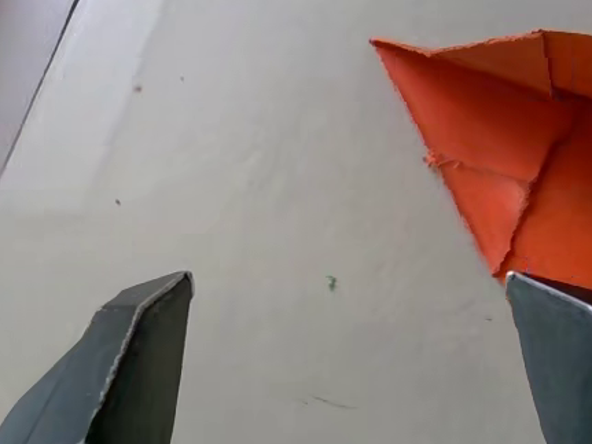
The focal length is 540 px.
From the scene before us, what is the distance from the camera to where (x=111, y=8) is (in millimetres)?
255

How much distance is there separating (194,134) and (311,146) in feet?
0.156

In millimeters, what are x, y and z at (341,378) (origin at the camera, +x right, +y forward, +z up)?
(13, 147, -43)

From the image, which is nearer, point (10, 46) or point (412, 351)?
point (412, 351)

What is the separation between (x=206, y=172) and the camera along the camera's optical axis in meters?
0.194

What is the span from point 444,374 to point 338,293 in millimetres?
38

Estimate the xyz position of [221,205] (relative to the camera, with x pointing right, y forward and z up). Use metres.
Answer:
(-0.025, 0.185, 0.005)

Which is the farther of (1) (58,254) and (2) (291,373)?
(1) (58,254)

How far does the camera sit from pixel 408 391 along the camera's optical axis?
14.0 centimetres

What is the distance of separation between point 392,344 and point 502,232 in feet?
0.151

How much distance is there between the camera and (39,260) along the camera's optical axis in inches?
7.87

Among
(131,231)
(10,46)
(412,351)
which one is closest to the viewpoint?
(412,351)

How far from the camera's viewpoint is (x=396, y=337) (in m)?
0.148

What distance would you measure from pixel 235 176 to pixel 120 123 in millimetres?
62

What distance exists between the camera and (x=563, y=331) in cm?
8.0

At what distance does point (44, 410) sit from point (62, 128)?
0.189m

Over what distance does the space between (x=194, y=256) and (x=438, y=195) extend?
8.1cm

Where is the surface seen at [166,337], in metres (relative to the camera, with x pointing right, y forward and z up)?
(-0.020, 0.086, -0.018)

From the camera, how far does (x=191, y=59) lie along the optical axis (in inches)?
8.77

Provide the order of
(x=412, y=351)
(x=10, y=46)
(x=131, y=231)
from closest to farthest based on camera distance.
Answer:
(x=412, y=351), (x=131, y=231), (x=10, y=46)

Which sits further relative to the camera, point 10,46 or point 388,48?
point 10,46

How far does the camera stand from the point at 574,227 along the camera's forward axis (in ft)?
0.501

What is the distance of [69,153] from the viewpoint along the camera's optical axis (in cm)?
22.1
